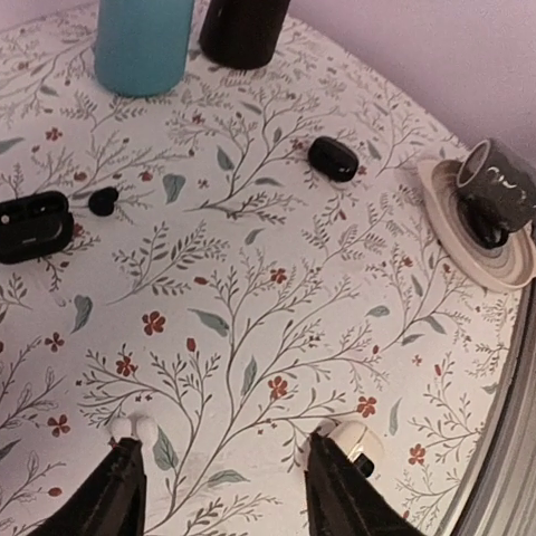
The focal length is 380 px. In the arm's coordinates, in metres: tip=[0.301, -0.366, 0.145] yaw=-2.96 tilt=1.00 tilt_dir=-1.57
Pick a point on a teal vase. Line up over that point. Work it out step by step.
Teal vase: pixel (143, 34)
Spot straight below the gripper: (166, 459)
Gap right in the picture ~ -0.061 m
Gap up in the picture ~ 0.323 m
Picture right, in the arm's axes = (cos(yaw), sin(yaw)) = (cos(-2.96), sin(-2.96)) = (-0.984, -0.181)
Picture up, in the arm's axes = (-sin(yaw), cos(yaw)) = (0.181, -0.984)
Move = gap right * picture right + gap up * picture up = -0.061 * (-0.984, -0.181) + 0.323 * (0.181, -0.984) = (0.118, -0.307) m
New position = tip + move = (0.301, -0.366) + (0.118, -0.307) = (0.419, -0.673) m
Length of the move = sqrt(0.118**2 + (-0.307)**2) = 0.329 m
Lined up already (within 0.02 m)? 0.329 >= 0.02, so no
